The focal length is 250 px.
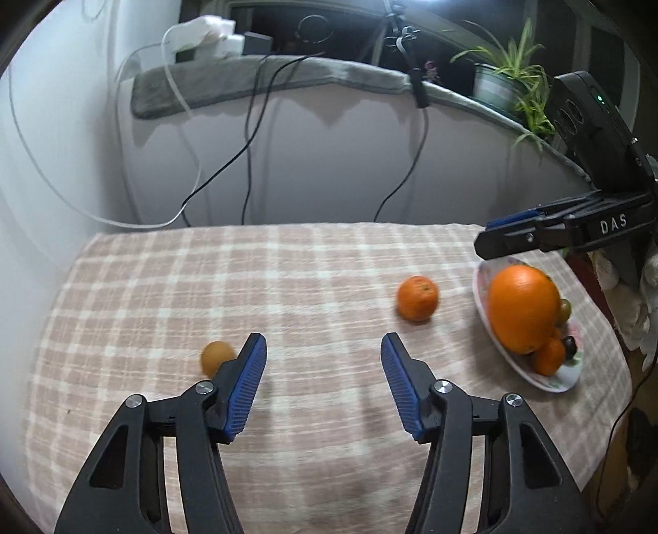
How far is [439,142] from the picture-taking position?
388 mm

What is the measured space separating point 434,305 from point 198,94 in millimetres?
395

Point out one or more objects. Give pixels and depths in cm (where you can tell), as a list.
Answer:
- flowered plate (551, 382)
- small tangerine (418, 298): 19.4 cm
- little brown fruit (216, 357)
- grey padded ledge (288, 78): 27.6 cm
- potted plant (506, 82)

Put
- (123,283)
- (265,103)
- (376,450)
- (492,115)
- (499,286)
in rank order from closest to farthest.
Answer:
(376,450)
(499,286)
(123,283)
(265,103)
(492,115)

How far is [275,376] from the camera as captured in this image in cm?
16.3

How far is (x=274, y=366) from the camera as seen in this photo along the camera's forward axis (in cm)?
16.8

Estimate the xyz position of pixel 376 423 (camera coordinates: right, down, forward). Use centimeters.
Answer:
(3.5, 10.2, 14.6)

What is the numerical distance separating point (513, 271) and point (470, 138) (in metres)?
0.37

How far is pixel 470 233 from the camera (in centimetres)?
33.5

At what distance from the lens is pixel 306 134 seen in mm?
353

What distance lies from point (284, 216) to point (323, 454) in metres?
0.40

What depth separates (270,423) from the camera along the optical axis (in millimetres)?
139

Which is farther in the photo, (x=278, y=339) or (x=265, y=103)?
(x=265, y=103)

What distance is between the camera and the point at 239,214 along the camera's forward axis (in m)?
0.44

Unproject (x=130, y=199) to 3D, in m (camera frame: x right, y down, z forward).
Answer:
(-0.357, -0.136, 0.348)

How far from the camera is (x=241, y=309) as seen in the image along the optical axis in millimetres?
197

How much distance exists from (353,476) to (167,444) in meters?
0.12

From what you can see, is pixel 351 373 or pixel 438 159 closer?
pixel 351 373
